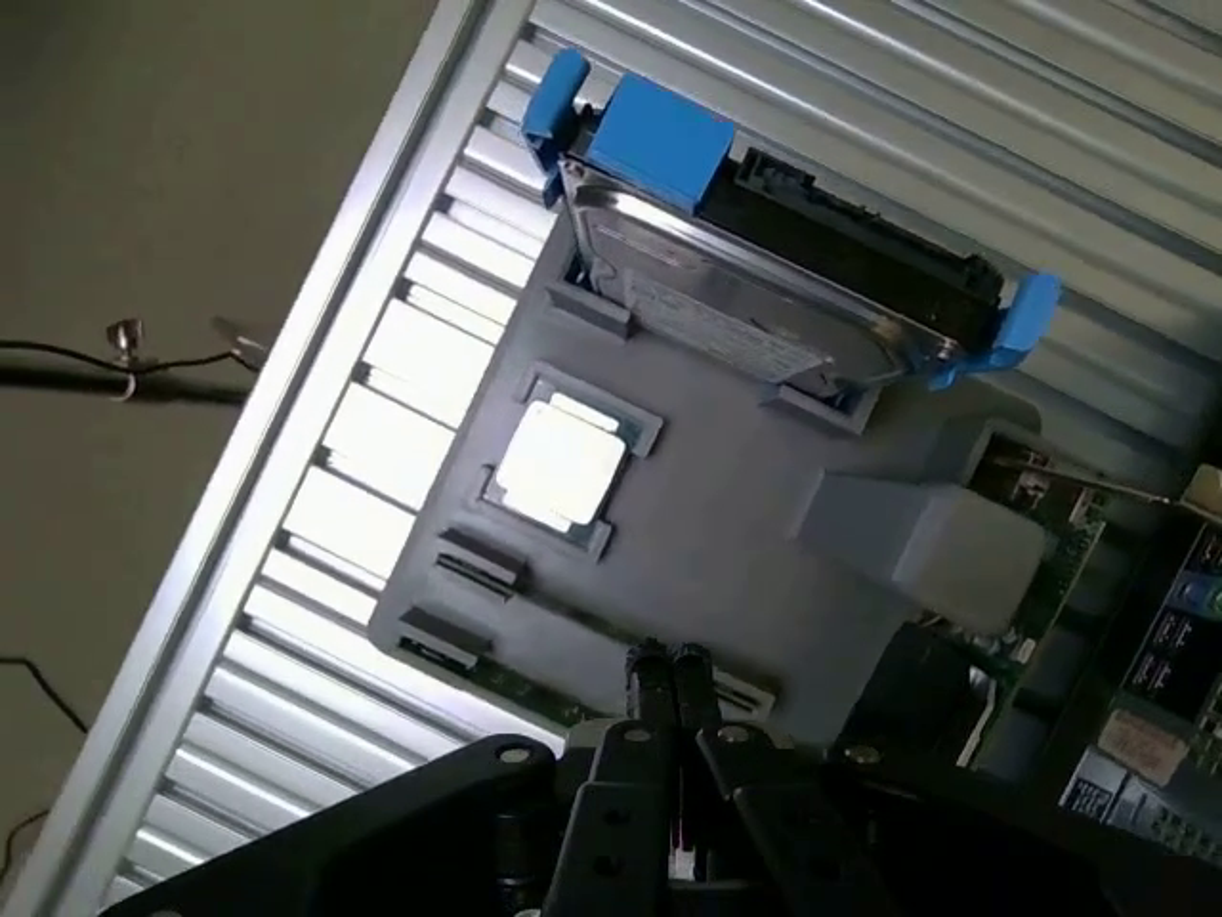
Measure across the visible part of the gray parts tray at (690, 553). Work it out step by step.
Actual span ≈ 19.9 cm
Opposite edges: (463, 430), (915, 609)
Span in pixels = √((915 − 463)² + (609 − 430)²) = 486 px
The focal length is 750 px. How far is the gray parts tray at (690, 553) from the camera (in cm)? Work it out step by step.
Depth = focal length × actual span / span in pixels = 750 × 19.9 / 486 = 30.7 cm
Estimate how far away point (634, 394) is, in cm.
30.7
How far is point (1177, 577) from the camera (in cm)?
29.4
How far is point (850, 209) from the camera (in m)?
0.159
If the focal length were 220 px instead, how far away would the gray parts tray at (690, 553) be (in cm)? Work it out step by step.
Depth = focal length × actual span / span in pixels = 220 × 19.9 / 486 = 9.0 cm
